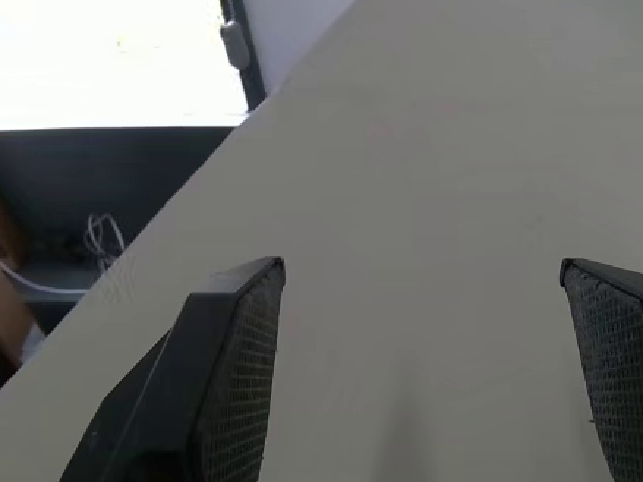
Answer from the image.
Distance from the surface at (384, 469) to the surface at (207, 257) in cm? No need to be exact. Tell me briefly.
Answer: 12 centimetres or so.
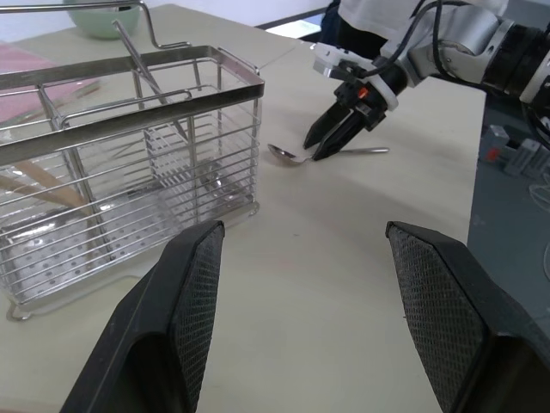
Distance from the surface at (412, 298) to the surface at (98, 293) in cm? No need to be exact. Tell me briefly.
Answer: 26 centimetres or so.
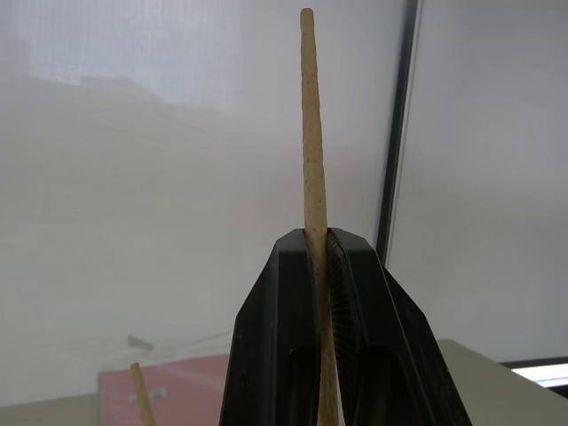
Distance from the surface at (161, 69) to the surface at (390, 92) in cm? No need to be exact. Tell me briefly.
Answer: 46 centimetres or so.
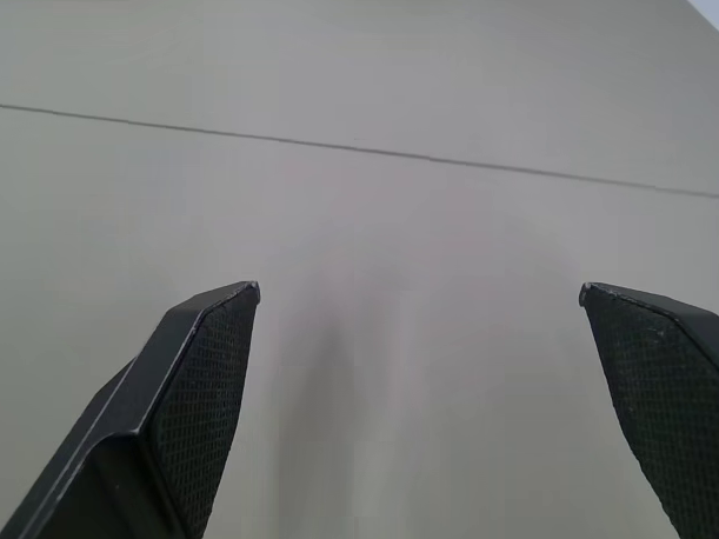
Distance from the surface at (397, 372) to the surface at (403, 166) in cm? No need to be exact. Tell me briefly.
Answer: 11 centimetres or so.
